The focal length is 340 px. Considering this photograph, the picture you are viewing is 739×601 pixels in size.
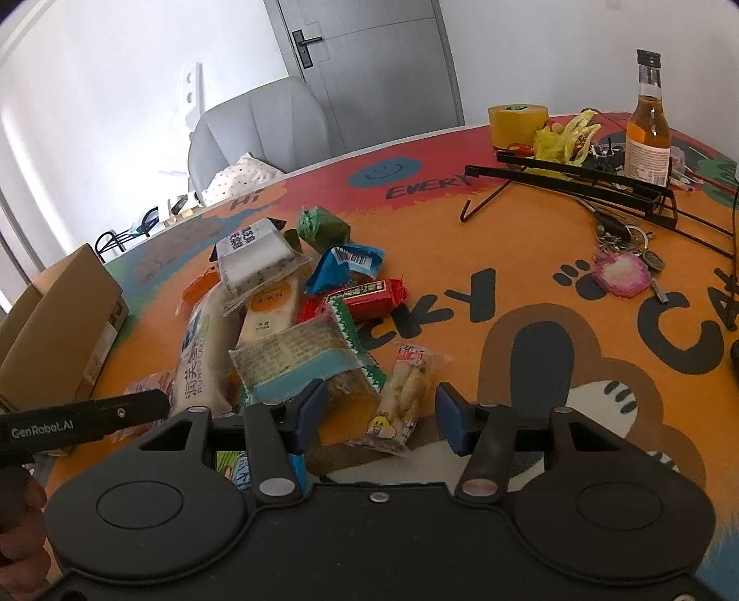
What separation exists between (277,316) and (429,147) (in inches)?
14.14

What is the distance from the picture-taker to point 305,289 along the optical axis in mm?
240

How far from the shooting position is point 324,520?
0.159 ft

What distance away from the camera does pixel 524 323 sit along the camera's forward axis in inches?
7.50

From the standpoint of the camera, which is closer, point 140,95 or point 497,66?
point 497,66

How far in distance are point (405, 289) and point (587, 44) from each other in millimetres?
870

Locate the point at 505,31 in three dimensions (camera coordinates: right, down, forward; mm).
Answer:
(453, -982, 883)

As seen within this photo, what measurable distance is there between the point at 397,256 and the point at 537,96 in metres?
1.057

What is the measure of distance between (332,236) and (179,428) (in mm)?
219

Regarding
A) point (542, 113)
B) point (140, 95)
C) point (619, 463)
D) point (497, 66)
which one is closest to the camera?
point (619, 463)

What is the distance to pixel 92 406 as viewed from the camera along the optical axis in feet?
0.381

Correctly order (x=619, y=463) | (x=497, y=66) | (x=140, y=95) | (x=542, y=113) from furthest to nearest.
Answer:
1. (x=140, y=95)
2. (x=497, y=66)
3. (x=542, y=113)
4. (x=619, y=463)

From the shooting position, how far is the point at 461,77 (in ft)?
5.013

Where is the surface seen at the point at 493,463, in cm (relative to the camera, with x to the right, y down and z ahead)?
(2.4, 3.3, 6.3)

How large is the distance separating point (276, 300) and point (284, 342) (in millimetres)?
54

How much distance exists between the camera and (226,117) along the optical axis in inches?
36.07

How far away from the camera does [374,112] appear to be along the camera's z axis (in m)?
1.722

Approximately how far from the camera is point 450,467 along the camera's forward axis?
0.142 meters

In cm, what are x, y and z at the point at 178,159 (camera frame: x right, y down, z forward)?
(-120.3, -87.7, 168.9)

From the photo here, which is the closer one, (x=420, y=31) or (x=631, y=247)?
(x=631, y=247)

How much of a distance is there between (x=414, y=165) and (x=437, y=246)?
7.50 inches

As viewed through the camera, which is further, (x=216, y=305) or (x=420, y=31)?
(x=420, y=31)

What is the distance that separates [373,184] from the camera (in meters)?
0.393
